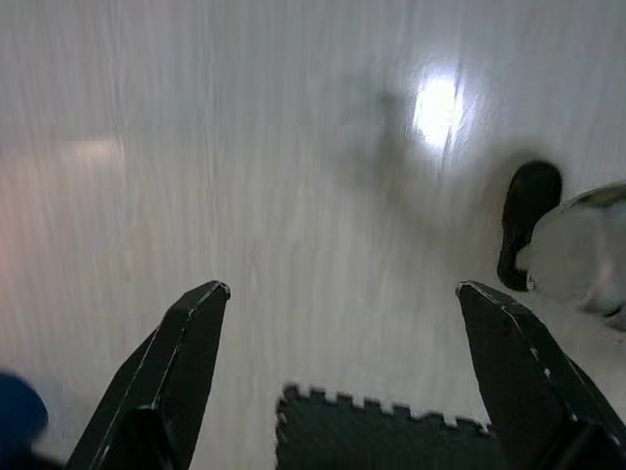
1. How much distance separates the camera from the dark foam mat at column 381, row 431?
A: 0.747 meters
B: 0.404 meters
A
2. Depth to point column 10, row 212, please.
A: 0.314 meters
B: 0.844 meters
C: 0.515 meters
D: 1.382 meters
B
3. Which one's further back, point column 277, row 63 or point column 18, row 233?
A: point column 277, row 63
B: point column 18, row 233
B
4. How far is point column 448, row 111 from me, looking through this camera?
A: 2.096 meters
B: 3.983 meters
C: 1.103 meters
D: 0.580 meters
D
